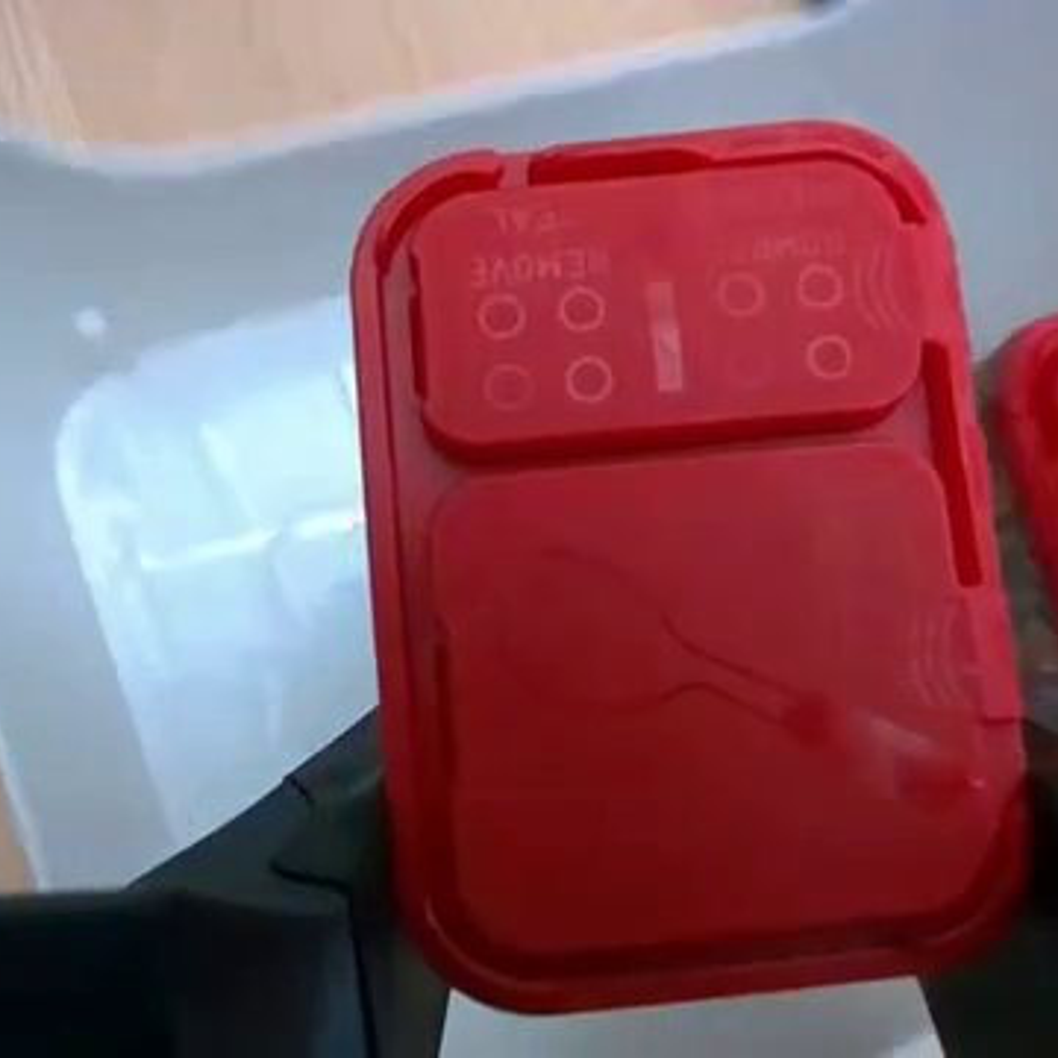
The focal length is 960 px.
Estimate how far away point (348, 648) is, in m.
0.179
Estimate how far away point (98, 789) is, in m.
0.167
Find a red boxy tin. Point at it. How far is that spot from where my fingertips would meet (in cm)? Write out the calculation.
Where the fingertips would meet: at (665, 696), depth: about 10.9 cm
Red boxy tin: at (703, 706), depth: about 6.8 cm
Forward = object depth - fingertip depth = 6.8 - 10.9 = -4.1 cm
Right of the fingertips: about -0.1 cm
Down from the fingertips: about -0.6 cm
Total distance = sqrt(forward^2 + right^2 + down^2) = sqrt((-4.1)^2 + (-0.1)^2 + (-0.6)^2) = 4.1 cm
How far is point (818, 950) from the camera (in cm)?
6.7
